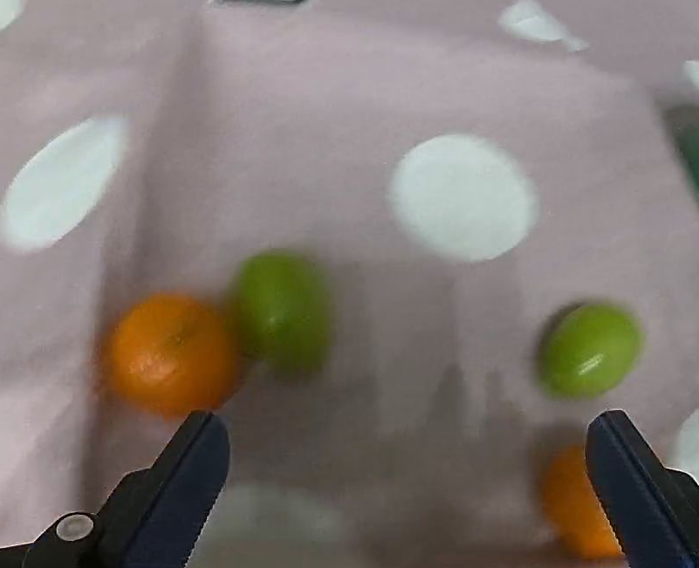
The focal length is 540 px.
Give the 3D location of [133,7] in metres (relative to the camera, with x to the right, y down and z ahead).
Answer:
(-0.143, -0.174, 0.292)

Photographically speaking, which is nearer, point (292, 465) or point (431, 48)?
point (292, 465)

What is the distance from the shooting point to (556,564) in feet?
0.510

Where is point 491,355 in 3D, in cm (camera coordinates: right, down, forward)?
(5.9, 3.0, 21.9)

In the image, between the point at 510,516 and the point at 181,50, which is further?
the point at 181,50

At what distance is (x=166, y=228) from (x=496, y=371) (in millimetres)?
147

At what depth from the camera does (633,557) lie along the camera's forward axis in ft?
0.262

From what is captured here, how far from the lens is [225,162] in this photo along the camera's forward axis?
238mm

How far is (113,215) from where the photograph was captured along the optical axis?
18.7cm

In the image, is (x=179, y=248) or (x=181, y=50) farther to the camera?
(x=181, y=50)

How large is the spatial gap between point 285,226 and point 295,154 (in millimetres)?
41

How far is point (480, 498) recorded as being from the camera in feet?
0.610

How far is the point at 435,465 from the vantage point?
0.629ft

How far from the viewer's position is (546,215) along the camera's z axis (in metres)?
0.257

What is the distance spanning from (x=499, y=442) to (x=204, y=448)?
0.435 feet

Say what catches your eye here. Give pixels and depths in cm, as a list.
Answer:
- pink dotted cloth [328,95]: 26.7 cm
- green fruit [284,311]: 18.4 cm
- orange [171,352]: 16.1 cm

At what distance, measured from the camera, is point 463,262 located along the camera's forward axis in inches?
9.47

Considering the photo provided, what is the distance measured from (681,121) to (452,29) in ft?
0.630
